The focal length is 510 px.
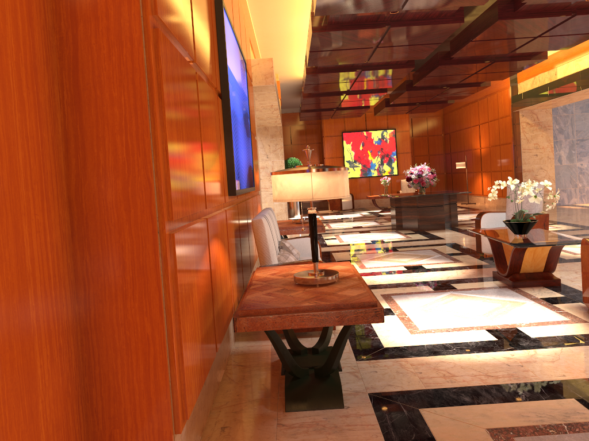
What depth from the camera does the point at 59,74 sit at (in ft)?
6.24

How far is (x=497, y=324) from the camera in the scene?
12.9 feet

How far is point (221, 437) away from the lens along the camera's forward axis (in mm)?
2461

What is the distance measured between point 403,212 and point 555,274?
5.24m

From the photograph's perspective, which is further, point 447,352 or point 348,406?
point 447,352

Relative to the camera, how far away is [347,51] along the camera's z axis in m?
8.46

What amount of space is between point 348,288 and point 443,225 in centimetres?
809

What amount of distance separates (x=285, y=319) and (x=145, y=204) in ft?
3.02

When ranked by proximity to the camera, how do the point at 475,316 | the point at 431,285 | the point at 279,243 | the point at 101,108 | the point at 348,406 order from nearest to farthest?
the point at 101,108 < the point at 348,406 < the point at 475,316 < the point at 279,243 < the point at 431,285

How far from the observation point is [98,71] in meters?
1.90

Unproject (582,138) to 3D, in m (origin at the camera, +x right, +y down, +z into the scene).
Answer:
(8.12, -1.75, 14.38)

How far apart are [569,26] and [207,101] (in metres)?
6.95

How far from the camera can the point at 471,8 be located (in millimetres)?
9436

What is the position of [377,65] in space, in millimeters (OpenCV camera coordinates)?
(1632, -2674, 10079)

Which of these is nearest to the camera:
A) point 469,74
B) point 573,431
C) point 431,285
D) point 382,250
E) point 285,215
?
point 573,431

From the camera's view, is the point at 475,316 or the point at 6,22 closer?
the point at 6,22

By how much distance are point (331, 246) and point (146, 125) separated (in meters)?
7.26

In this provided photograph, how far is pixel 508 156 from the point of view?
14990mm

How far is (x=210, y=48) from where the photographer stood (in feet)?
10.9

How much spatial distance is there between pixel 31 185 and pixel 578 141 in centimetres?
1559

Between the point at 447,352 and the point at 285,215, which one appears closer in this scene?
the point at 447,352

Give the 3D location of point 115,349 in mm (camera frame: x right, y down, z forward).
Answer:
(-683, 572, 1942)

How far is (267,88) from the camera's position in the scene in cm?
833
